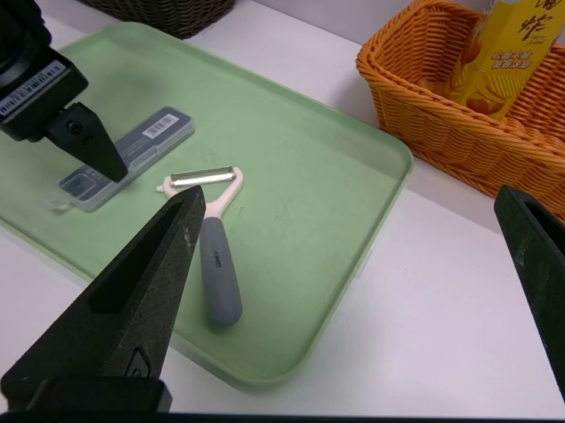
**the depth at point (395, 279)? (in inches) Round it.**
11 inches.

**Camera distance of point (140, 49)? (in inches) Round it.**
18 inches.

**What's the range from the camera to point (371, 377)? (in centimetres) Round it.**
25 centimetres.

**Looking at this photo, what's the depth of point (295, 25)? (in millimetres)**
524 millimetres.

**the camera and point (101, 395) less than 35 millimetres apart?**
No.

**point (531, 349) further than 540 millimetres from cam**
No.

